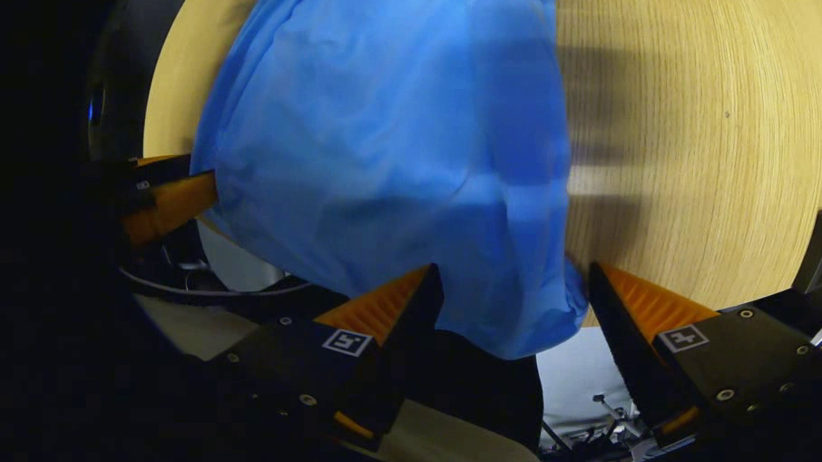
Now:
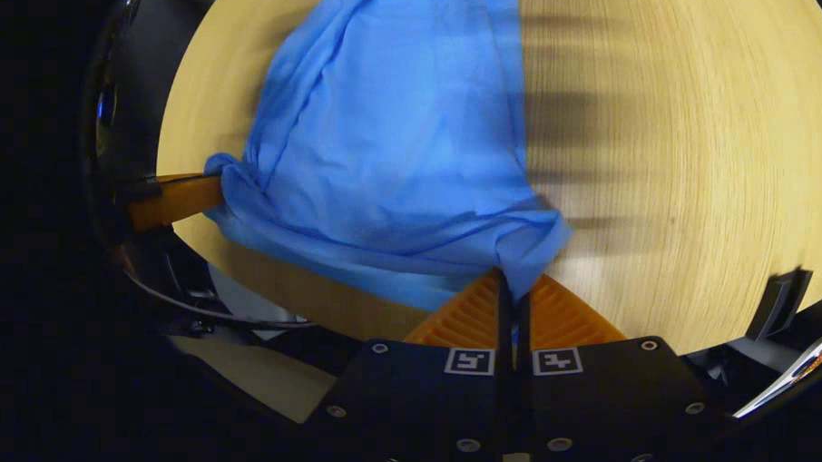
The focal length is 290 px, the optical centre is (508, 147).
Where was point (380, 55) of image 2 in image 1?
out of view
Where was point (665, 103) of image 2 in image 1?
[705, 10]
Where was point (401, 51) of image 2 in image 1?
out of view
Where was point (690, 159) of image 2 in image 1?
[737, 70]
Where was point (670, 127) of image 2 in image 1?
[714, 34]
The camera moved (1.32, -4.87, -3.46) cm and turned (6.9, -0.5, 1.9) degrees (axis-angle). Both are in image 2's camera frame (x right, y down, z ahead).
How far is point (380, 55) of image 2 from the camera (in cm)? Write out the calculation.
Match in image 1: out of view, so can't triangulate
Estimated depth ≈ 18.5 cm
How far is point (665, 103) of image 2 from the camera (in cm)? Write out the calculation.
Match in image 1: (705, 10)
Lens distortion: too large to triangulate
Estimated depth ≈ 17.3 cm
